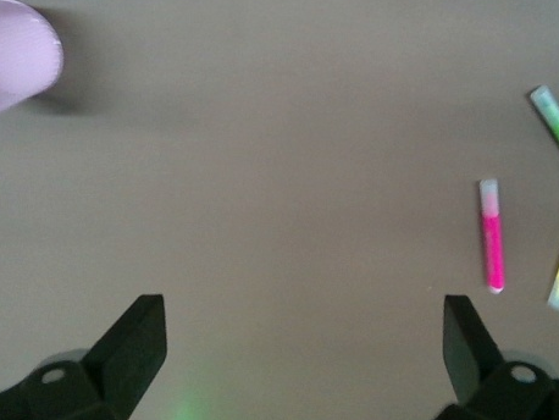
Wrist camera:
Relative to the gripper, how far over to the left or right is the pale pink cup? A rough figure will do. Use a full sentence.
The arm's lateral step to align the jaws with the pale pink cup is 221 millimeters to the left.

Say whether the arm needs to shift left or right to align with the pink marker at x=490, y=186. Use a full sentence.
To center on the pink marker, the arm must translate right.

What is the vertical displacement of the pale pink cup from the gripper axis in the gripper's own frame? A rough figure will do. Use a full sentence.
On the wrist cam picture, the pale pink cup is away from where the fingers aim, vertically, by 113 millimeters up.

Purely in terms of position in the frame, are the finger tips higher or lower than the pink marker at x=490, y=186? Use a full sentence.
In the frame, the finger tips appear lower than the pink marker at x=490, y=186.

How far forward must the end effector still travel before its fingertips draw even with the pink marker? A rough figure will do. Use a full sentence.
Along the gripper's pointing direction, the pink marker lies ahead of the fingertips by 287 millimeters.

